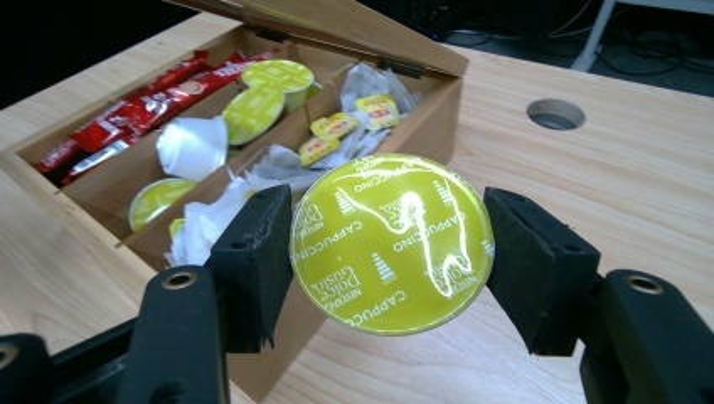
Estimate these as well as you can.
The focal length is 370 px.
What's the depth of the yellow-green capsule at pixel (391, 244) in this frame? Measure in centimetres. 8.1 centimetres
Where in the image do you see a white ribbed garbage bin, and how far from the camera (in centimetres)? I can't answer that: there isn't a white ribbed garbage bin in the photo.
